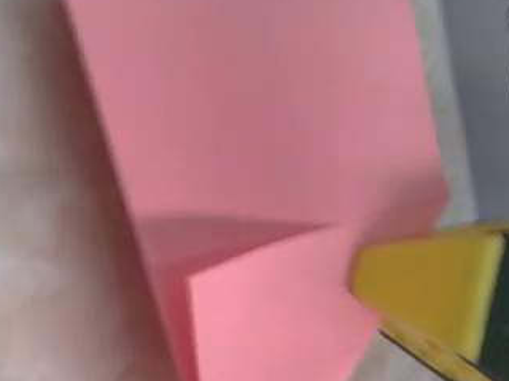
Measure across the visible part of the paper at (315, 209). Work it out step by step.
Actual size ~ 8.7 cm
Edge pixels: (143, 253), (442, 177)
Size in pixels = sqrt((442 - 143)**2 + (253 - 177)**2) = 309 px
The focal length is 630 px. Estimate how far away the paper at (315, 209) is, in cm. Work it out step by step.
Depth = focal length * actual size / size in pixels = 630 * 8.7 / 309 = 17.7 cm
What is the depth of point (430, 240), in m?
0.157
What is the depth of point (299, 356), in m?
0.176
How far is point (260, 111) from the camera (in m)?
0.171
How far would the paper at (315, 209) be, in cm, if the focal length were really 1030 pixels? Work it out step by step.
Depth = focal length * actual size / size in pixels = 1030 * 8.7 / 309 = 29.0 cm
